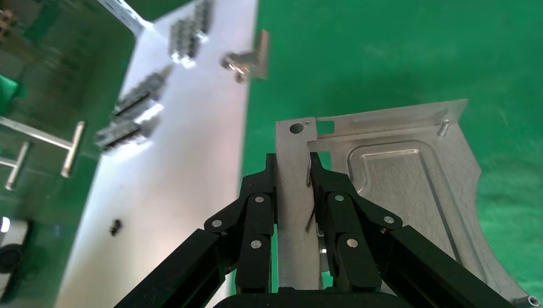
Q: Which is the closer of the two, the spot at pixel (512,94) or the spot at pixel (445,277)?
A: the spot at pixel (445,277)
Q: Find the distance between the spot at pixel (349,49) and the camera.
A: ~297 millimetres
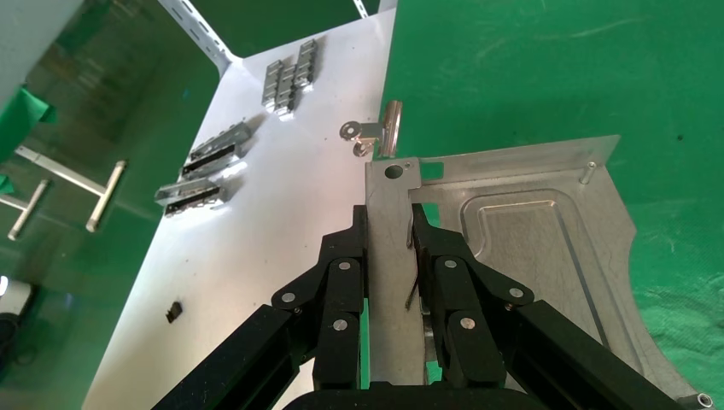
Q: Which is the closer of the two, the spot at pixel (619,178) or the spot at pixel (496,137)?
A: the spot at pixel (619,178)
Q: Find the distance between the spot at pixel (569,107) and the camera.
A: ~321 millimetres
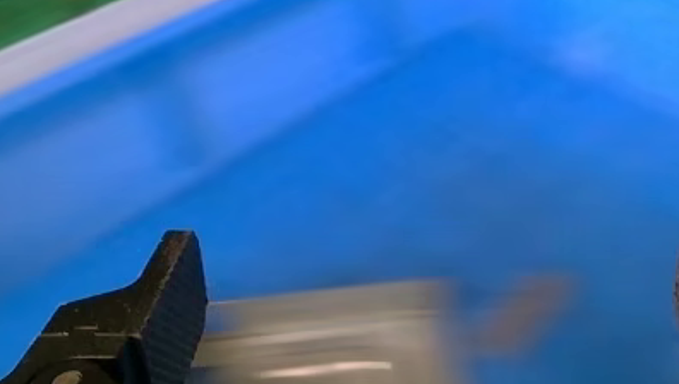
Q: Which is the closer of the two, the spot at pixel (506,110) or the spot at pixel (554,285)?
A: the spot at pixel (554,285)
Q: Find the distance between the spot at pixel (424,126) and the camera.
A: ~410 millimetres
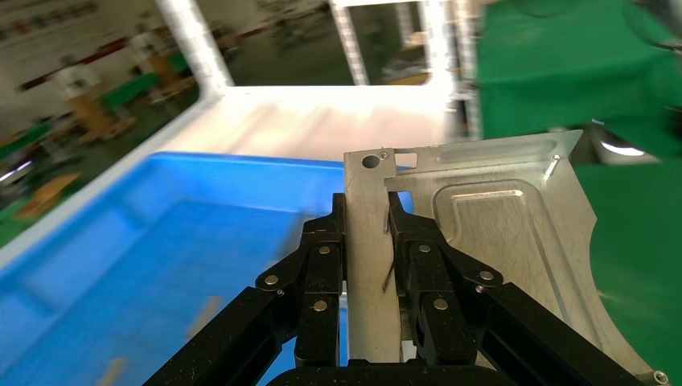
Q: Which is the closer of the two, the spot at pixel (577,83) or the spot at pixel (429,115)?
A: the spot at pixel (429,115)
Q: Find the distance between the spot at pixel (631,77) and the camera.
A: ~1146 millimetres
